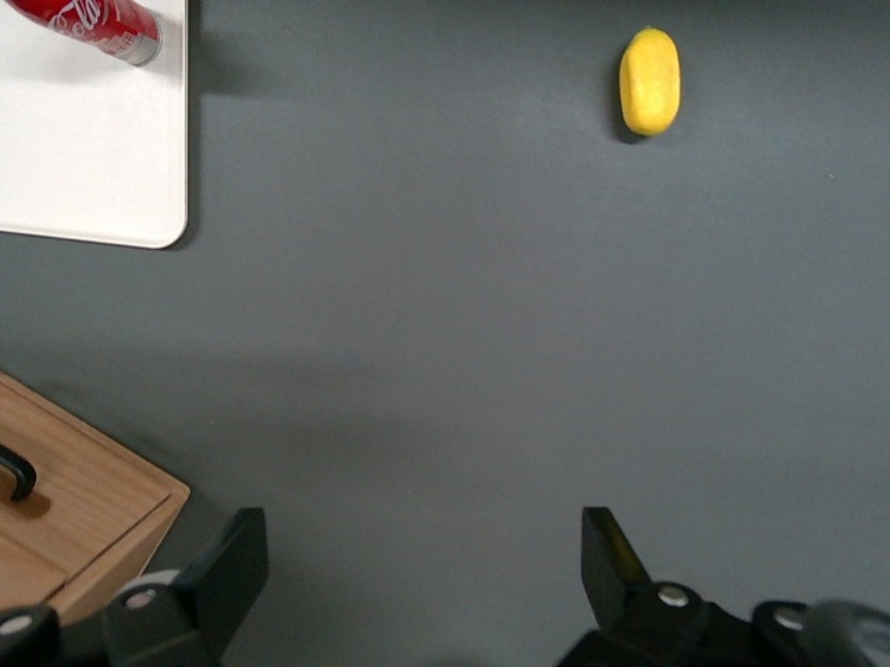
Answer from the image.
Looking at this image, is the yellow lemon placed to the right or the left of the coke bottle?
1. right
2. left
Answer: 1
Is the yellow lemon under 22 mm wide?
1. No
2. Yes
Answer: 1
